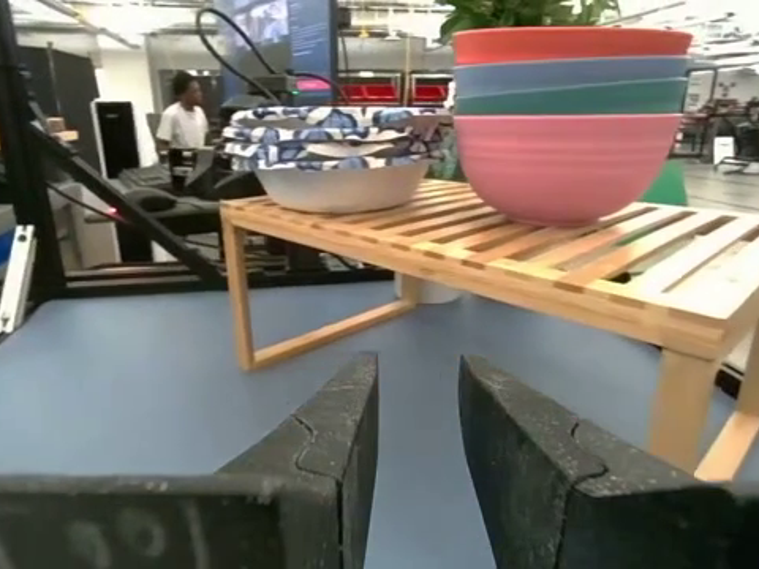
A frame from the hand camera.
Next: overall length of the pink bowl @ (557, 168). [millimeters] 121
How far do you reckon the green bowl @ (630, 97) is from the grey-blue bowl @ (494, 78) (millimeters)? 78
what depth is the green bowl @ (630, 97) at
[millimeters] 283
